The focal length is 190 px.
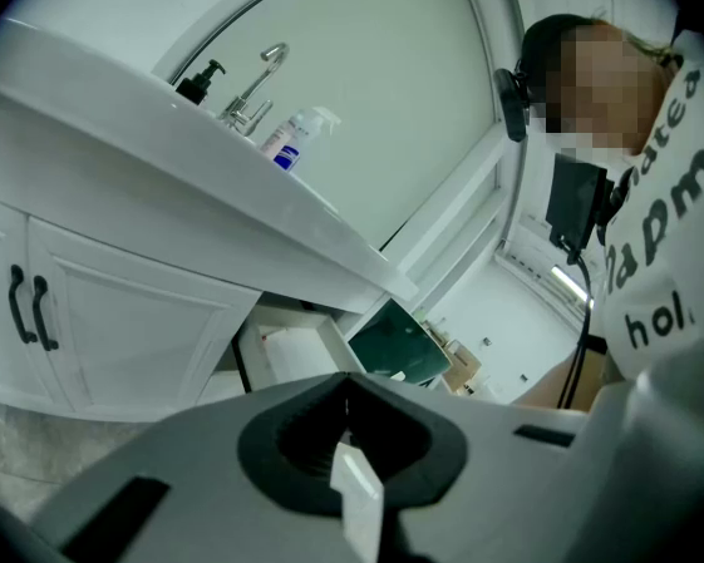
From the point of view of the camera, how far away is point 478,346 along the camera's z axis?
131.96 inches

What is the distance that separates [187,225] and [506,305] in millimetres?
4565

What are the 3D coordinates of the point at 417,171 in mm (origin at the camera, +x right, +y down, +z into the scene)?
(450, -759, 1157)

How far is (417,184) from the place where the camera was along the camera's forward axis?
1253 millimetres

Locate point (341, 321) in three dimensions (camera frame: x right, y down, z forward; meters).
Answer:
(-0.027, 0.110, 0.510)

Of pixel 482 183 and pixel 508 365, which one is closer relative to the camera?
pixel 482 183

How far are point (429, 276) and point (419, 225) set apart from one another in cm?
101.6

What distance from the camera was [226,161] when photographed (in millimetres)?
102

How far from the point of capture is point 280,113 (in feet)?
1.803

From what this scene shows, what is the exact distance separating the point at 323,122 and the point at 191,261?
1.722 feet

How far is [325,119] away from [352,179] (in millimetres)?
525

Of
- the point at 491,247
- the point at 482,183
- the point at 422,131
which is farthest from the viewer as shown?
the point at 491,247

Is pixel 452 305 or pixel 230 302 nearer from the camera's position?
pixel 230 302

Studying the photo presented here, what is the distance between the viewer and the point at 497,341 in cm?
320.2

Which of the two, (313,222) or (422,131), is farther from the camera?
(422,131)

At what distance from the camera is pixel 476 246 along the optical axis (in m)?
2.711

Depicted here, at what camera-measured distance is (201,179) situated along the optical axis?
9.9 centimetres

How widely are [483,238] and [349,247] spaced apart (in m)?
3.308

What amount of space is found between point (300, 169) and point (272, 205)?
0.777 m

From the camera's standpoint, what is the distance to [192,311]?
198 mm

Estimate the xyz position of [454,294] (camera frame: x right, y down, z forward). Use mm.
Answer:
(1898, 234, 3253)

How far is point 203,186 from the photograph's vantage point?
0.103 m

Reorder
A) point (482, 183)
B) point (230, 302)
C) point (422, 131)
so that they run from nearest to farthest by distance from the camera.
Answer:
point (230, 302)
point (422, 131)
point (482, 183)
